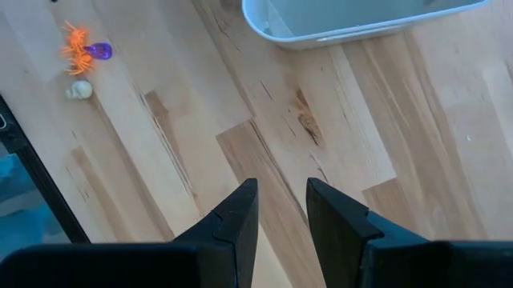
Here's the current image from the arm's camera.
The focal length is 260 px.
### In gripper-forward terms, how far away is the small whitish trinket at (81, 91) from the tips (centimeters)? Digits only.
14.3

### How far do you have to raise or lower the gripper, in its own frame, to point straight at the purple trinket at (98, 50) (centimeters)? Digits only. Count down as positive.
-5.3

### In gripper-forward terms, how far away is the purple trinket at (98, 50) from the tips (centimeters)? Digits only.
15.8

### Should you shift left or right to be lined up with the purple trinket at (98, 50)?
left

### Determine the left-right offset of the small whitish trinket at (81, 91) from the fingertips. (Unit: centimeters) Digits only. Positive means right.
-17.6

